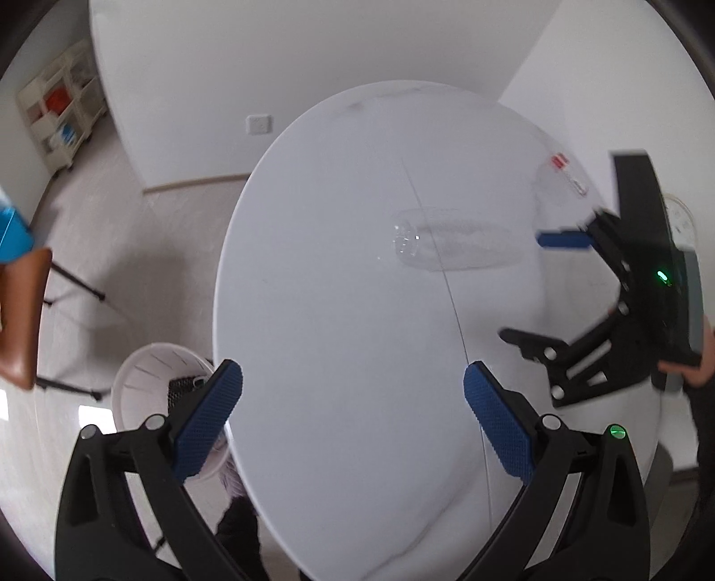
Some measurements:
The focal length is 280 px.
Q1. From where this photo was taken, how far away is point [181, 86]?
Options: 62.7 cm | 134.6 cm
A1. 62.7 cm

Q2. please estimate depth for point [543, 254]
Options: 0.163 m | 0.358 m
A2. 0.358 m

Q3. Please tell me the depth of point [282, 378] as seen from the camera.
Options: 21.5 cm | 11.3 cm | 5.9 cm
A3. 21.5 cm

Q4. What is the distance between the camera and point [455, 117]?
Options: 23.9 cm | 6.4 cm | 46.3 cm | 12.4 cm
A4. 46.3 cm

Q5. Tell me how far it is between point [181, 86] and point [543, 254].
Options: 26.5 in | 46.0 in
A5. 46.0 in

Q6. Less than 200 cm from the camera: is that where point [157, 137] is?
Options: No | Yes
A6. Yes

